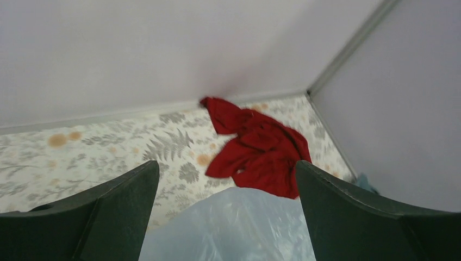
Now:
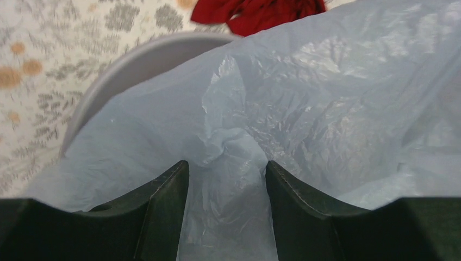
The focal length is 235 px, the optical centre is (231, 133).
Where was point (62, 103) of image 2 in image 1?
hidden
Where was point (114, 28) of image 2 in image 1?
hidden
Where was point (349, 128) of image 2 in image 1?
out of view
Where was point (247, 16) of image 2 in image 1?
[249, 171]
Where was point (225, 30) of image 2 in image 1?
[231, 182]
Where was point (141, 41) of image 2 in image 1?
[165, 190]
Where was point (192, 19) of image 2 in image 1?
[205, 174]
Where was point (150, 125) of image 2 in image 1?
out of view
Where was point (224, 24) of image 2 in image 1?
[230, 178]
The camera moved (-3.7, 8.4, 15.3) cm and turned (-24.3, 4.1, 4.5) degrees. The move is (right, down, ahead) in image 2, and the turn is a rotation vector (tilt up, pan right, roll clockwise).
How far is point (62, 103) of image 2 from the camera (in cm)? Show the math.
Match in image 1: hidden, so can't triangulate
Depth ≈ 40.1 cm
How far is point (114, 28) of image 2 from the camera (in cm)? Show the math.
Match in image 1: hidden, so can't triangulate
Depth ≈ 44.9 cm
